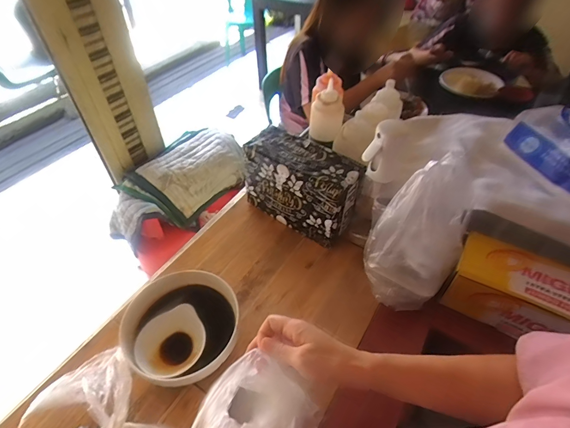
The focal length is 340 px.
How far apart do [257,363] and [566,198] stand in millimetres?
565

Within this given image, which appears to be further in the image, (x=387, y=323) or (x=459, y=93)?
(x=459, y=93)

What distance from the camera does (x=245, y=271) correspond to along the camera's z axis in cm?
69.2

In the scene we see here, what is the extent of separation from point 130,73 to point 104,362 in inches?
38.88

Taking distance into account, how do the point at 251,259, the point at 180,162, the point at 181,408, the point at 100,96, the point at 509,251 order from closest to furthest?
the point at 181,408 < the point at 509,251 < the point at 251,259 < the point at 100,96 < the point at 180,162

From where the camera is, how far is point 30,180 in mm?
1915

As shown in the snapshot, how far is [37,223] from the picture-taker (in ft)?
6.30

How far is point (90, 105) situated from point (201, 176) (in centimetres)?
43.2

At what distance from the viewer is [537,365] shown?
1.073 feet

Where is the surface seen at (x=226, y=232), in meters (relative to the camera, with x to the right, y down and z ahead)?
(-0.131, 0.042, 0.751)

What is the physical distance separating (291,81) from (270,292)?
0.87 metres

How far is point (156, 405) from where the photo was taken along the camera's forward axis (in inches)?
20.75

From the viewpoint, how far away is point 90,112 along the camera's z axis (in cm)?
106.9

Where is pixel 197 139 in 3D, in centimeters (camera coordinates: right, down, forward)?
(-35.9, -30.5, 139.1)

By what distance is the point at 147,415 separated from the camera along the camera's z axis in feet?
1.70

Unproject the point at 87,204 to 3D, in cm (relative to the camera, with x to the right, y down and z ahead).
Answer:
(-112.7, -5.7, 193.2)

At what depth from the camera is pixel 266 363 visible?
40.5cm

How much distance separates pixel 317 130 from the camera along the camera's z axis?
0.75 meters

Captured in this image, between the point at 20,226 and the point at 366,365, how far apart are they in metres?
2.15

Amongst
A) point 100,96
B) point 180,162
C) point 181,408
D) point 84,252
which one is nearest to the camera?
point 181,408

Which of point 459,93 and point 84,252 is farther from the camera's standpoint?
point 84,252

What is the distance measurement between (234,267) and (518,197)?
54.6cm

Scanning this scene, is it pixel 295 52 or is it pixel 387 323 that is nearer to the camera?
pixel 387 323
